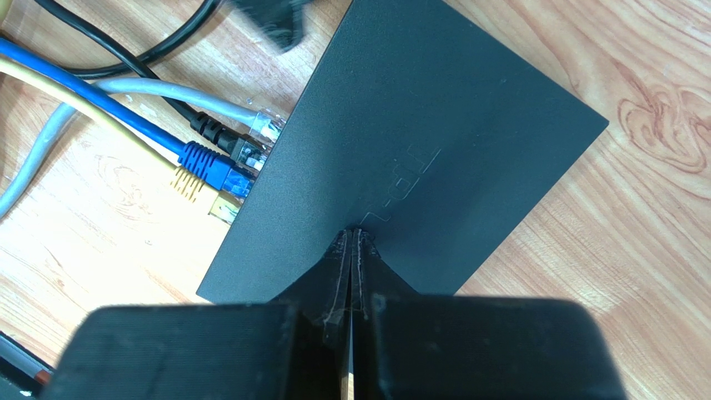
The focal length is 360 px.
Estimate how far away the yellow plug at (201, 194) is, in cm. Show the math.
Physical span ≈ 3.1 cm
Edge pixels: (172, 178), (235, 214)
Apparent span = √((235 - 172)² + (214 - 178)²) = 73 px
Distance from the camera = focal length · physical span / apparent span = 360 · 3.1 / 73 = 15.3 cm
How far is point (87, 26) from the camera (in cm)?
16.3
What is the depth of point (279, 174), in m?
0.14
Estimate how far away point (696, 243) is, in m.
0.16
